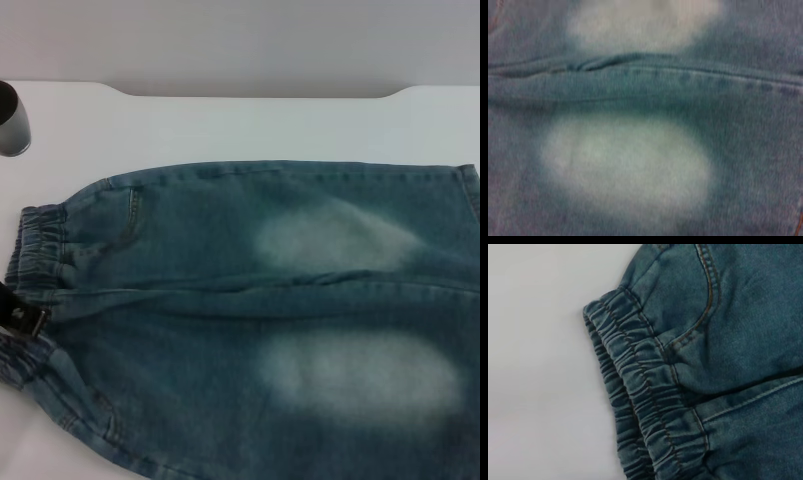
how far between the stitched pocket curve at x=709, y=298 and the spot at x=736, y=393
=> around 0.086 m
How far into the scene is the stitched pocket curve at x=709, y=298, counting from the camera?
=> around 0.260 m
Looking at this photo, what's the depth of the spot at x=732, y=338?
=> around 0.250 m
